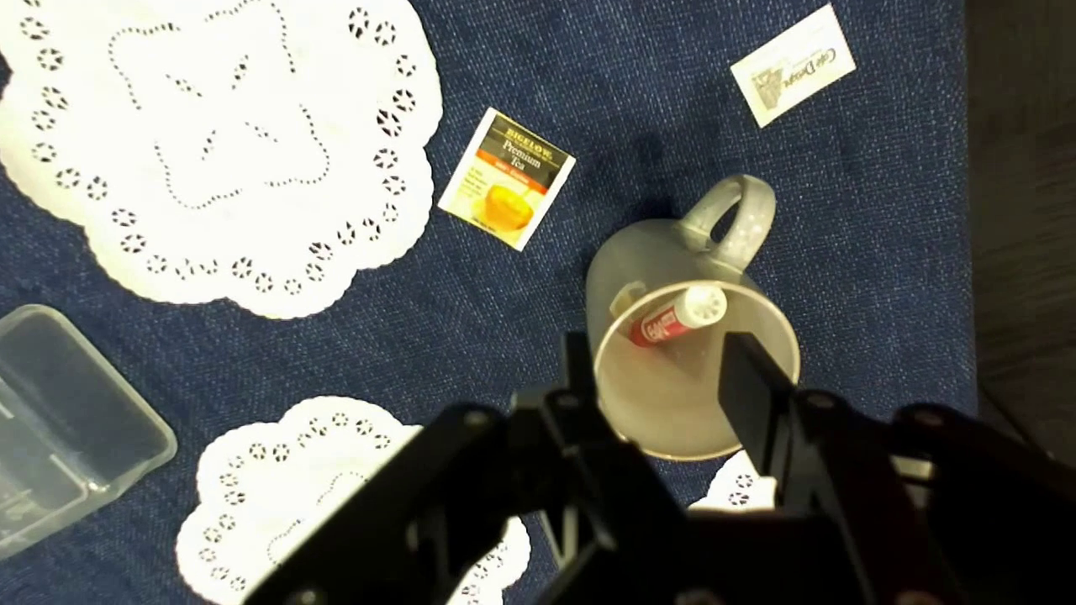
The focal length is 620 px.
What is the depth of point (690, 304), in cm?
26.4
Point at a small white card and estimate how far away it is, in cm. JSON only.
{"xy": [801, 61], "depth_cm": 33.0}
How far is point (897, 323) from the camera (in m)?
0.394
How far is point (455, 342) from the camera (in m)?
0.396
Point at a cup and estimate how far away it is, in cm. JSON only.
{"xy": [659, 259], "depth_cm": 28.5}
